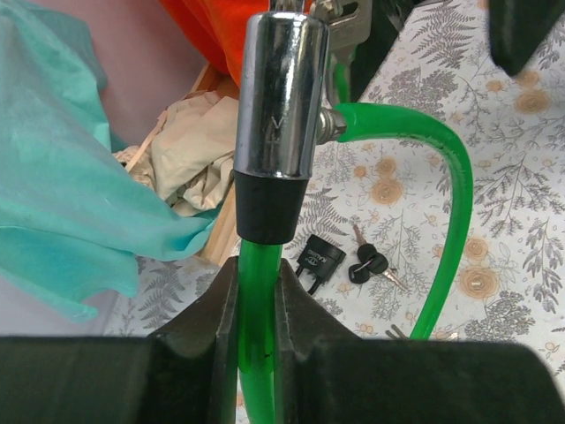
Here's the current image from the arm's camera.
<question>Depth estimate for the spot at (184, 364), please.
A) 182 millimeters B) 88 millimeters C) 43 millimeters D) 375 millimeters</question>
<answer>C</answer>
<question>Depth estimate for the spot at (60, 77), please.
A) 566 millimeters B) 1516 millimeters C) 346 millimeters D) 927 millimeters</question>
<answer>A</answer>
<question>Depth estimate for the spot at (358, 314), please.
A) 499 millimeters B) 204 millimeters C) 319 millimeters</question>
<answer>A</answer>
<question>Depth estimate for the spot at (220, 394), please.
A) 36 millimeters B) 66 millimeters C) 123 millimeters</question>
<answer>B</answer>
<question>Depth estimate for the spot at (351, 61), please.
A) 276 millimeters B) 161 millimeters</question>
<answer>B</answer>
